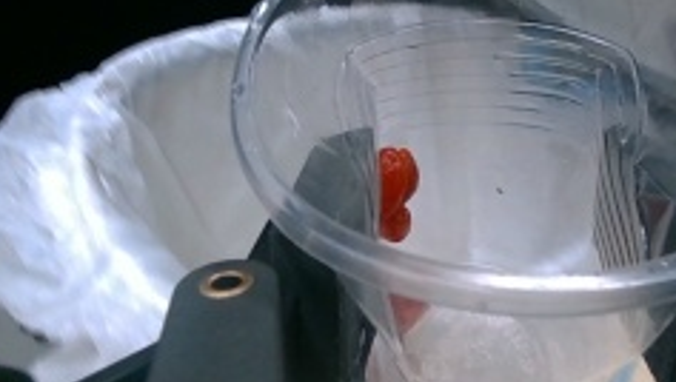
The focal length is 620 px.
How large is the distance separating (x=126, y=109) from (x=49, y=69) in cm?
89.5

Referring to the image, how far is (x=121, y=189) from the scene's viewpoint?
0.218m

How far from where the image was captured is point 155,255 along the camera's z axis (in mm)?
180

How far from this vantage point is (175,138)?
0.291m

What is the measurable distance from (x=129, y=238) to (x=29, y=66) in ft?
3.186

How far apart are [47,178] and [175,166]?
88 mm

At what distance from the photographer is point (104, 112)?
0.233 metres

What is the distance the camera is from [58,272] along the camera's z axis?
7.29 inches

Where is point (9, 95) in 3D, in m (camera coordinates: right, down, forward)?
(-0.518, -0.156, 1.067)

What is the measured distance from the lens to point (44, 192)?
0.206 metres

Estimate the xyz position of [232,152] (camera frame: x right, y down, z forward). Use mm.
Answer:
(-52, -20, 322)

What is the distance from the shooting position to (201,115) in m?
0.296

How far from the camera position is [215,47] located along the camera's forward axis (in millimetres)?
280

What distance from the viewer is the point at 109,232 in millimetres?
185

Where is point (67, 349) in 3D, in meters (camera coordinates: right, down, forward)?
(-0.069, 0.041, 0.178)
